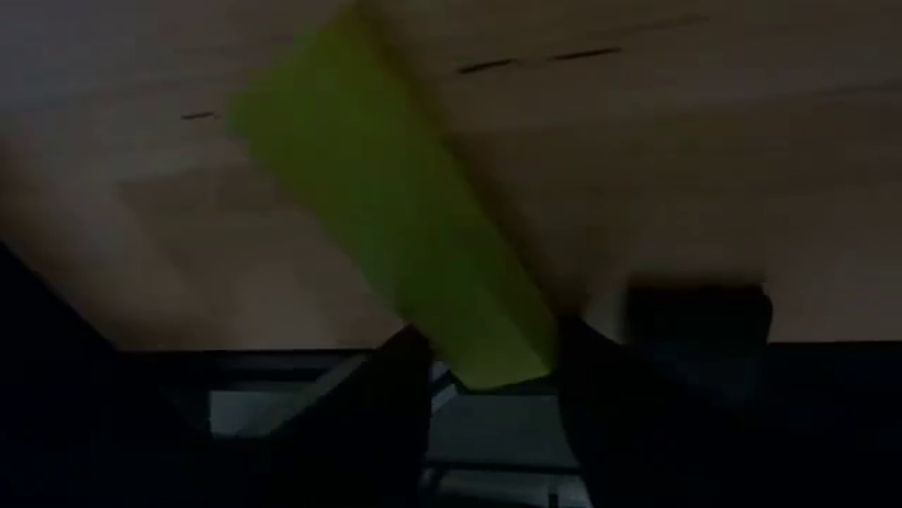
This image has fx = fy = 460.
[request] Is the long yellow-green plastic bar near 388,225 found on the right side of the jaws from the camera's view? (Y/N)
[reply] N
